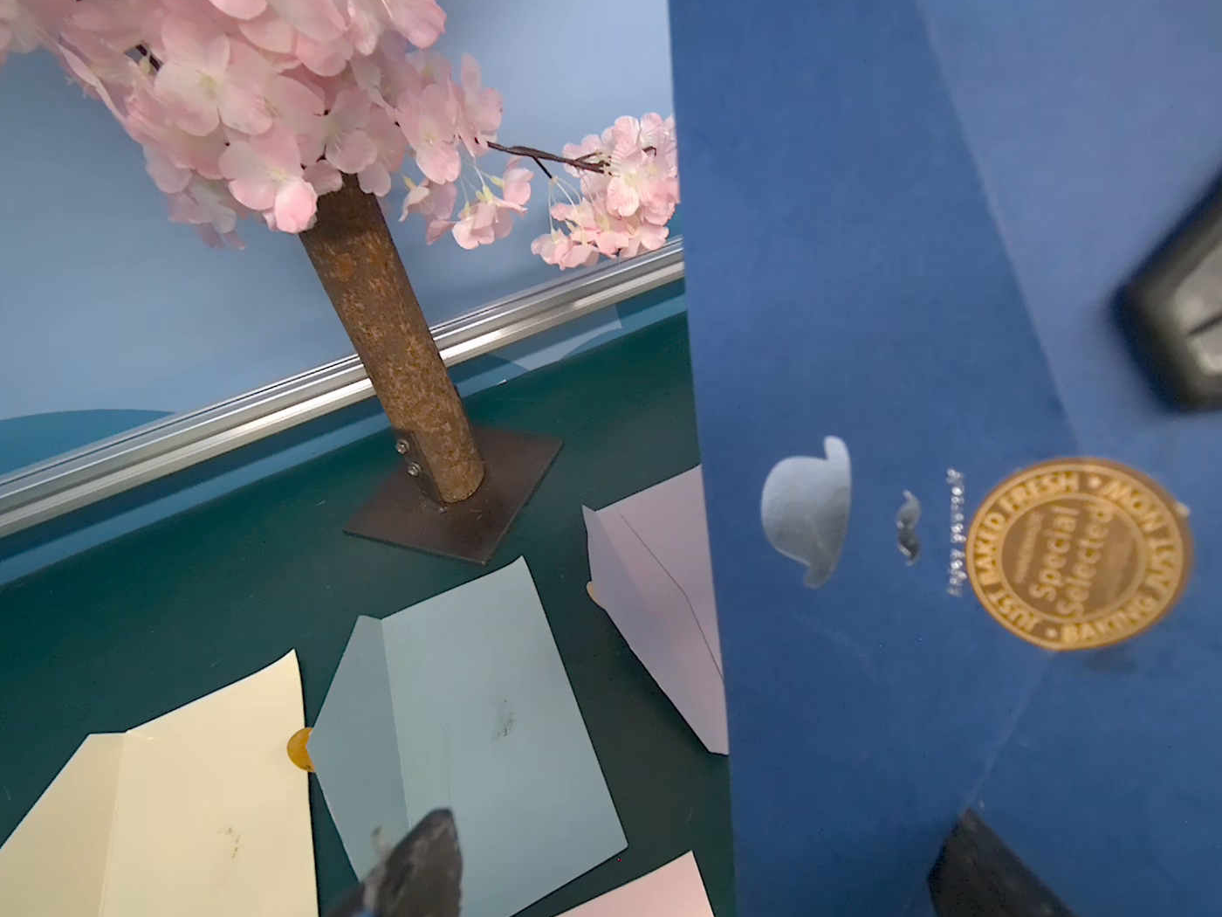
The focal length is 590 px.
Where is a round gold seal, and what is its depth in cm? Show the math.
Position in the image: (1081, 543)
Opposite edges: (1072, 457), (1086, 648)
Size in pixels = √((1086 - 1072)² + (648 - 457)²) = 192 px
Real size ≈ 2.2 cm
Distance = focal length · real size / size in pixels = 590 · 2.2 / 192 = 6.8 cm
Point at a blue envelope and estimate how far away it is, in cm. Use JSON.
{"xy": [970, 99], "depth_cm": 6.8}
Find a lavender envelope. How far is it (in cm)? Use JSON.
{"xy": [649, 555], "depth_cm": 44.4}
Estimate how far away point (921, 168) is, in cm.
7.1
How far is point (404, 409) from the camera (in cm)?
42.1
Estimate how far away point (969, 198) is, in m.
0.070
